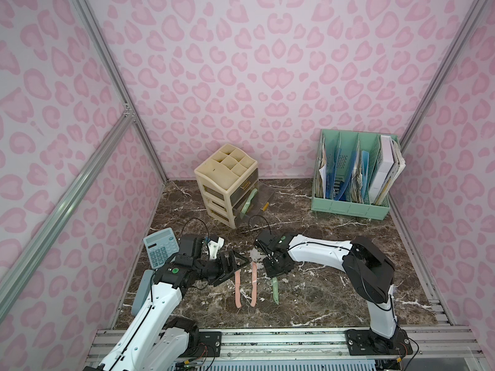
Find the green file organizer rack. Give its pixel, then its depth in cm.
(354, 170), 95.2 cm
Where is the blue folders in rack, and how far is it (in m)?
(333, 163), 0.986 m
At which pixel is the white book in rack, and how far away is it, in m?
(390, 161), 0.925 m
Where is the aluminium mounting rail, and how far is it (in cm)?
(321, 345), 76.2 cm
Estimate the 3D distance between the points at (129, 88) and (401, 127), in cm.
116.4
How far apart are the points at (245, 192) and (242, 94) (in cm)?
39.8
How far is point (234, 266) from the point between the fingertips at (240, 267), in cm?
10.5
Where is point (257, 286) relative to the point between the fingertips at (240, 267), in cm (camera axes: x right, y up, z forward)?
5.3, -10.1, 10.3
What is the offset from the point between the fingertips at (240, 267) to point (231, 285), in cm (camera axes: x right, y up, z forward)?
-4.6, -10.0, 10.9
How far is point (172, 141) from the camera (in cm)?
109.0
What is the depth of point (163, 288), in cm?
52.5
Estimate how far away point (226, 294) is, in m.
0.859
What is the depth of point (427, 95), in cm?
91.7
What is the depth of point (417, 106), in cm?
97.0
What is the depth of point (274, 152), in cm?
116.3
